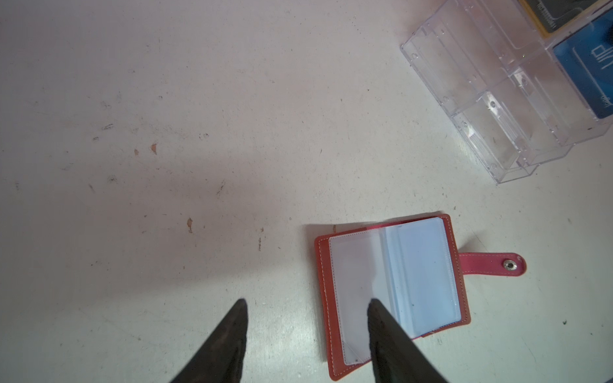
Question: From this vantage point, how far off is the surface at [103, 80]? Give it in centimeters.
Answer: It's 17.4 centimeters away.

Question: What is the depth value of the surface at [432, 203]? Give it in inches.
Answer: It's 9.4 inches away.

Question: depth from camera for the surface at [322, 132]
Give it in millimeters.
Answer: About 217 millimeters from the camera.

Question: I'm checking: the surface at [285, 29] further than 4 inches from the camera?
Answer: Yes

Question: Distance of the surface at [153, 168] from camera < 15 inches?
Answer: Yes

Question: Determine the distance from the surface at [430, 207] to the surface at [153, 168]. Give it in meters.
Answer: Approximately 0.266 meters.

